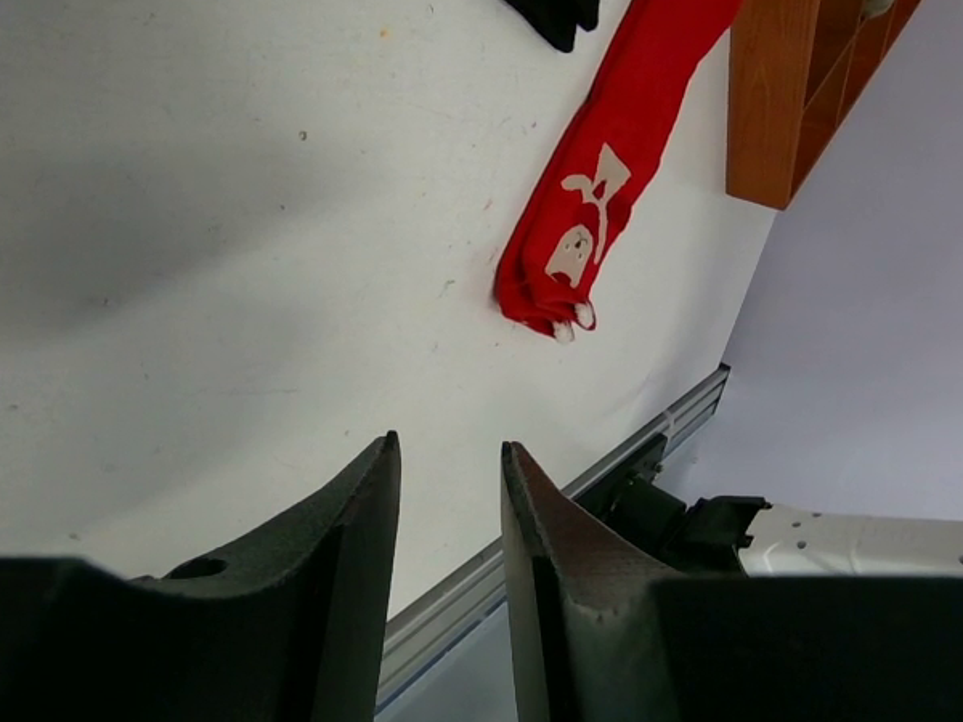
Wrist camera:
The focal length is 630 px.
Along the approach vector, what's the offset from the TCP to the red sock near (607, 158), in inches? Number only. 8.1
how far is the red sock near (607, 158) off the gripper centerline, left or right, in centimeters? 7.0 to the right
